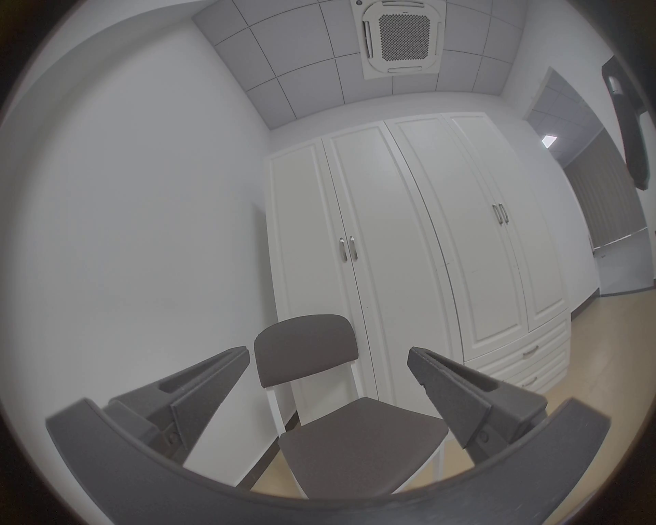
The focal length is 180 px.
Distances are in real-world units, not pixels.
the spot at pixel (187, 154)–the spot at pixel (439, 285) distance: 1341 mm.
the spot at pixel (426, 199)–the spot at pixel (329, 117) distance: 1704 mm.
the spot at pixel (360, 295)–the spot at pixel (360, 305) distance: 41 mm.
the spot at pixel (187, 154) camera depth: 652 mm.
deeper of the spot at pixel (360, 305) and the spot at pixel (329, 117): The spot at pixel (329, 117).
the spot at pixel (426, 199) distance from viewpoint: 742 mm.
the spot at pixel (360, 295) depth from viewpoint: 743 mm.
